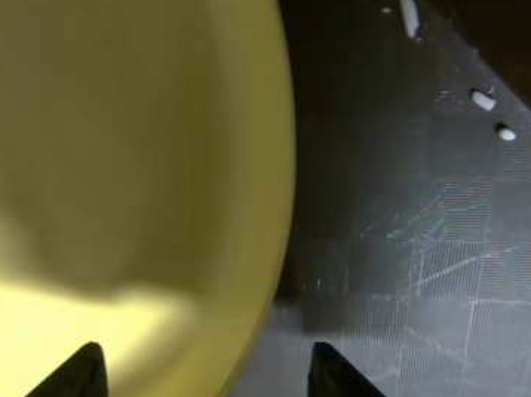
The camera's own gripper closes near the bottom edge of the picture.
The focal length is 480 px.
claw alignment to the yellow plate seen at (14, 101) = left 0.040 m; up 0.050 m
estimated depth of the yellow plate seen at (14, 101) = 0.102 m
